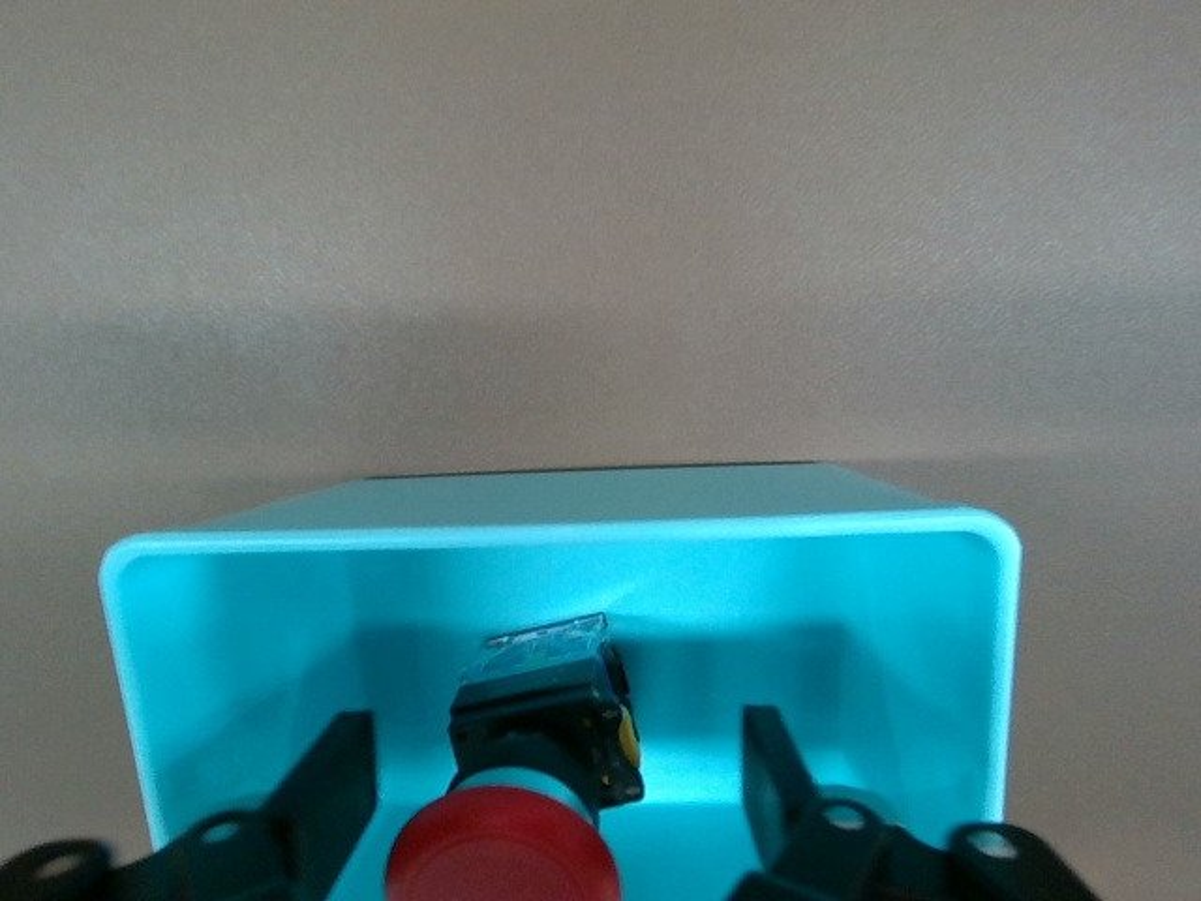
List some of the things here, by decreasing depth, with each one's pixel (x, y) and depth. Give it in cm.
1. light blue plastic bin: [879, 620], 15.9 cm
2. red push button switch: [492, 843], 10.7 cm

